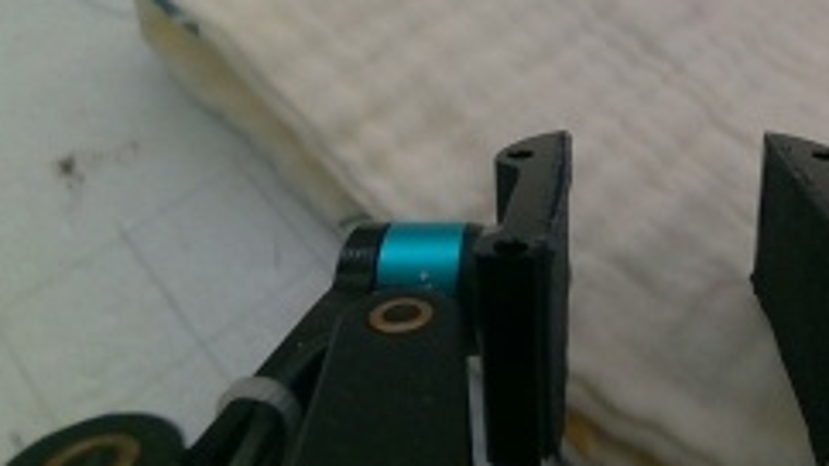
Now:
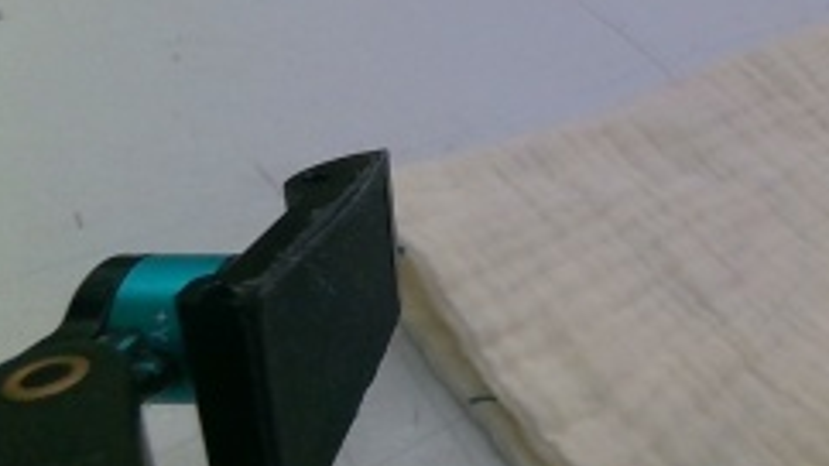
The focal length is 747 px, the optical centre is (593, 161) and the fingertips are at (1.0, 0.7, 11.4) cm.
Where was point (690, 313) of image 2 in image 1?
[632, 62]
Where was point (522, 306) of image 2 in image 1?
[387, 80]
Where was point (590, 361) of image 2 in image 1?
[489, 141]
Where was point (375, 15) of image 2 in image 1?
out of view
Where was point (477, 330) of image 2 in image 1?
[322, 122]
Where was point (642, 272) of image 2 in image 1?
[563, 16]
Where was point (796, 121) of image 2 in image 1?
out of view
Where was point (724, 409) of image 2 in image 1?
[683, 178]
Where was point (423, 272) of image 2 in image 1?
[230, 55]
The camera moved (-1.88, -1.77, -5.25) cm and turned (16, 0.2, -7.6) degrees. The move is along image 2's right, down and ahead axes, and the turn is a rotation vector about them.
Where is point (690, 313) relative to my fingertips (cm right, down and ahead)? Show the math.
Same point in image 1: (632, 62)
Lens distortion: small
Corrected for the turn = (632, 62) rotated by (-16, -0.2, 7.6) degrees = (628, 277)
Shift in x = 628 - 690 = -62 px
Pixels from centre = 628 - 593 = 35 px
Depth = (focal length * move right - pixels from centre * move ahead) / shift = (747 * (-1.88) - 35 * (-5.25)) / (-62) = (-1404.36 - (-183.75)) / (-62) = -1220.61 / (-62) = 19.7 cm
Right of the camera = (x - centre x) * depth / focal length = (690 - 593) * 19.7 / 747 = 2.6 cm
Down from the camera = (y - centre y) * depth / focal length = (313 - 161) * 19.7 / 747 = 4.0 cm
Offset = (right, down, depth) - fingertips = (2.6, 4.0, 19.7) - (1.0, 0.7, 11.4) = (1.6, 3.3, 8.3) cm
Between the fingers? no
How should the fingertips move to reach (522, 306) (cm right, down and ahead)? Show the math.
Same point in image 1: (387, 80)
Lens distortion: small
Corrected for the turn = (387, 80) rotated by (-16, -0.2, 7.6) degrees = (382, 262)
Shift in x = 382 - 522 = -140 px
Pixels from centre = 382 - 593 = -211 px
Depth = (focal length * move right - pixels from centre * move ahead) / shift = (747 * (-1.88) - (-211) * (-5.25)) / (-140) = (-1404.36 - 1107.75) / (-140) = -2512.11 / (-140) = 17.9 cm
Right of the camera = (x - centre x) * depth / focal length = (522 - 593) * 17.9 / 747 = -1.7 cm
Down from the camera = (y - centre y) * depth / focal length = (306 - 161) * 17.9 / 747 = 3.5 cm
Offset = (right, down, depth) - fingertips = (-1.7, 3.5, 17.9) - (1.0, 0.7, 11.4) = (-2.7, 2.8, 6.5) cm
Between the fingers? no
